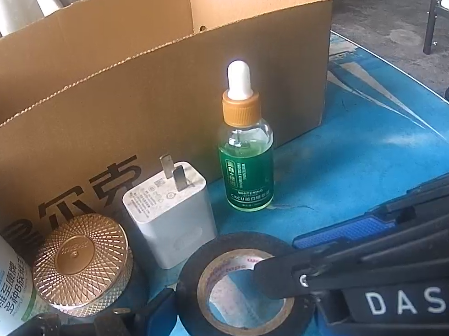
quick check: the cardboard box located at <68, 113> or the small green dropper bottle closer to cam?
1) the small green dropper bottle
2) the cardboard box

2

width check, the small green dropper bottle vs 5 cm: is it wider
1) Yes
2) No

2

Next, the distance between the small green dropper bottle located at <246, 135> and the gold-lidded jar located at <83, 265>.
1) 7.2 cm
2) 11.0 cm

2

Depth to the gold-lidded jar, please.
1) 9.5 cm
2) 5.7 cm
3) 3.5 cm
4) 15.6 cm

4

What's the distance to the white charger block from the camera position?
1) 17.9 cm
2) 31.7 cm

1

